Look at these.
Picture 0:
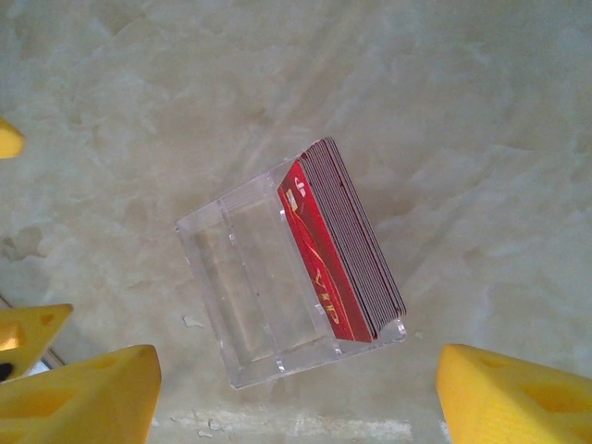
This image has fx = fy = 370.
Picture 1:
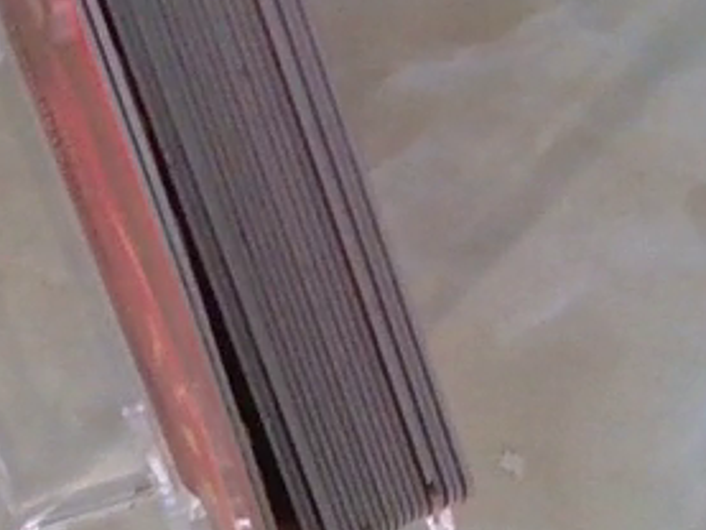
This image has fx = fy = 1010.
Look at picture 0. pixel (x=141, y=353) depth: 8.5 cm.
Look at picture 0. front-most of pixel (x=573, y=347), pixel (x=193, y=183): Pixel (x=573, y=347).
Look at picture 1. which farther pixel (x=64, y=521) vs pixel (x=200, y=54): Pixel (x=64, y=521).
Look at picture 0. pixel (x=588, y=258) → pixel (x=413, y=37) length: 17.0 cm.
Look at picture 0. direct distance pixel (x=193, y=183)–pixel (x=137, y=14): 14.5 cm.
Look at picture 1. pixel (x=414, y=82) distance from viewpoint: 17.1 cm.
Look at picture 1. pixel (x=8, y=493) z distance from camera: 18.9 cm.
